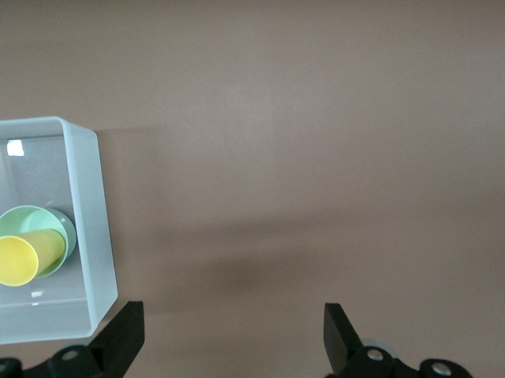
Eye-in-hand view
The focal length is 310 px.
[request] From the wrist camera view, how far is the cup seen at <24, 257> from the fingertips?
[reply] 0.407 meters
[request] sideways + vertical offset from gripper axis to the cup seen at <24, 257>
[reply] left 0.313 meters / down 0.051 meters
